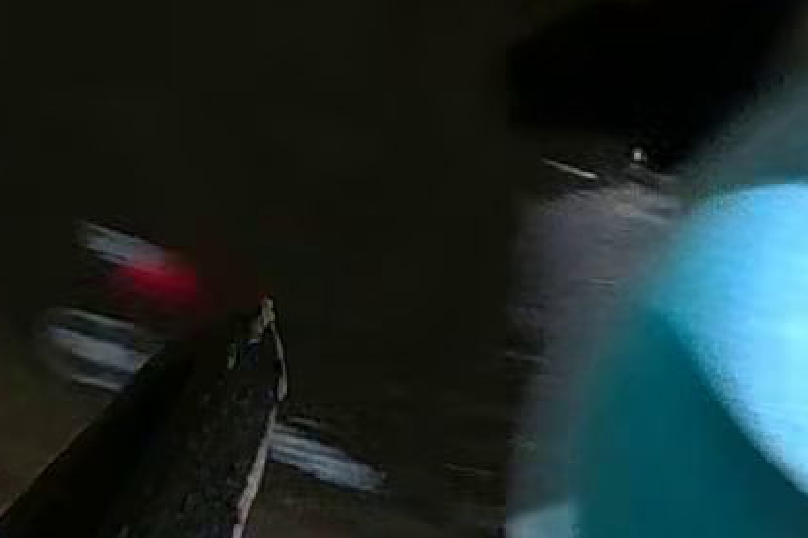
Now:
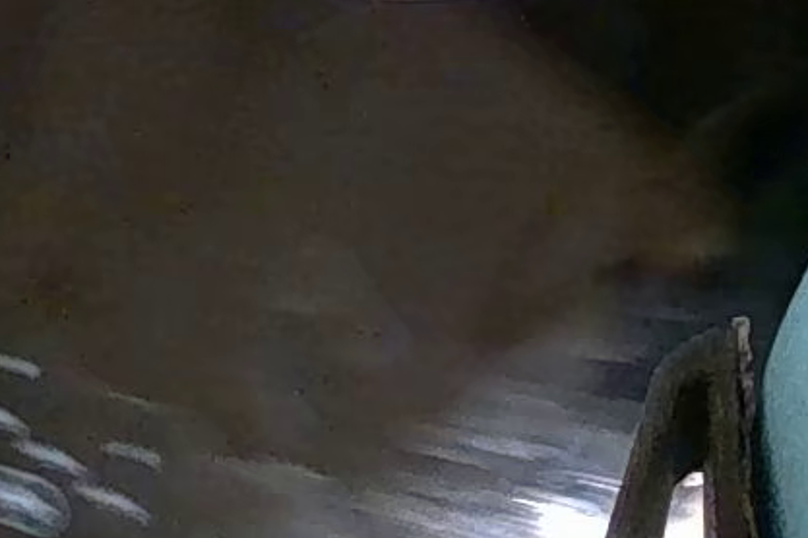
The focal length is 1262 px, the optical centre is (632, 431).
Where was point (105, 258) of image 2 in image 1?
out of view
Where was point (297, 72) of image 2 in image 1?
out of view
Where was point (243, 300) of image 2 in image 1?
out of view
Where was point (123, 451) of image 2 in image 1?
out of view
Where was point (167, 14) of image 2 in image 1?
out of view
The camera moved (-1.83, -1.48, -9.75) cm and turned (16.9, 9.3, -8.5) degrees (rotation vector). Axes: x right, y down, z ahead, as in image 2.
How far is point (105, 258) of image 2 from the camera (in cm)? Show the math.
Match in image 1: out of view, so can't triangulate
Depth by eye ~ 25.8 cm
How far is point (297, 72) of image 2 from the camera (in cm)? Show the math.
Match in image 1: out of view, so can't triangulate
Depth by eye ~ 24.7 cm
